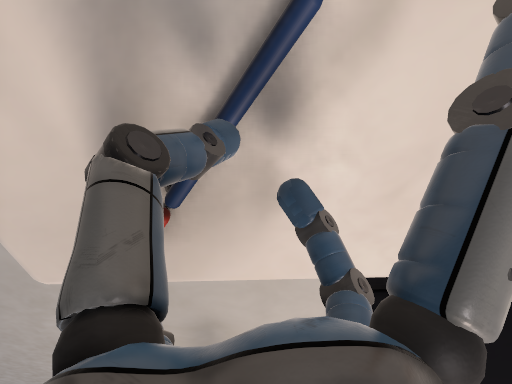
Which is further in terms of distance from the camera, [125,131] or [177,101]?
[177,101]

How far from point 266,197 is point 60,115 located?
11.5 centimetres

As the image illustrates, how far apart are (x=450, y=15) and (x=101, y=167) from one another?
139 millimetres

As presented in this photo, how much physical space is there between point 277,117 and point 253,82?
2.7 cm

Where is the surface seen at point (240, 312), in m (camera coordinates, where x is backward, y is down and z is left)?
(-1.807, 0.731, 0.094)

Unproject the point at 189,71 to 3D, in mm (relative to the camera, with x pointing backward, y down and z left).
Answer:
(-131, -53, 29)

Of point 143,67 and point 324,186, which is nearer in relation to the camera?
point 143,67

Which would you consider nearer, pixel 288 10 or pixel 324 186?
pixel 288 10

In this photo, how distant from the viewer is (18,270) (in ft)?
4.884

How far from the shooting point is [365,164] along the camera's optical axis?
166 mm

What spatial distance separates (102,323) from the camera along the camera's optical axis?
0.044m

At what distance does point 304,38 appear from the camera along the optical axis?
0.123 m

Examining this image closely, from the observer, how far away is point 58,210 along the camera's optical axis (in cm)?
18.7

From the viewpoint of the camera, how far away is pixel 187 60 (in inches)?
5.05

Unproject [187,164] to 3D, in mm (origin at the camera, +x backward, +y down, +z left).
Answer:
(-84, -8, 19)

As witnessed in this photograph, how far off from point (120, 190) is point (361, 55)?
0.380ft

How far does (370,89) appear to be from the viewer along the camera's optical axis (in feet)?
0.453

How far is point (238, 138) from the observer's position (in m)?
0.111

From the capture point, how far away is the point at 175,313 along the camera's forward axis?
71.03 inches

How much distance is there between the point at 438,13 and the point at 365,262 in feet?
0.546

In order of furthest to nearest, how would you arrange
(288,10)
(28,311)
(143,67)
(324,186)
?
(28,311), (324,186), (143,67), (288,10)

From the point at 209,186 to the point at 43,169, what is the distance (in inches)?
3.61

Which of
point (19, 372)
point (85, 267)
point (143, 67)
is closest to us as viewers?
point (85, 267)
